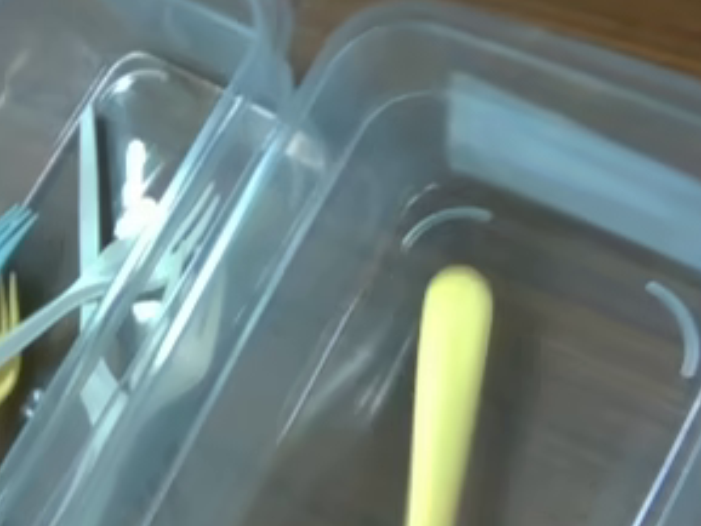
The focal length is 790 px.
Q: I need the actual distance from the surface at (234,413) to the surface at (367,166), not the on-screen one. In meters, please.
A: 0.100 meters.
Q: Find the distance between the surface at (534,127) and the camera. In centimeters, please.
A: 20.7 centimeters.
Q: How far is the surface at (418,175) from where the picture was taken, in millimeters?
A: 282 millimeters.
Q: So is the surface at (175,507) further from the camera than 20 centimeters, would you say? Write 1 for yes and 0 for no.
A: 1
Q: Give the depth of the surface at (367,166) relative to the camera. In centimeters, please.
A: 25.6 centimeters.
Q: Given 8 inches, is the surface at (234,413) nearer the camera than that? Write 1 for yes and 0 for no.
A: 0
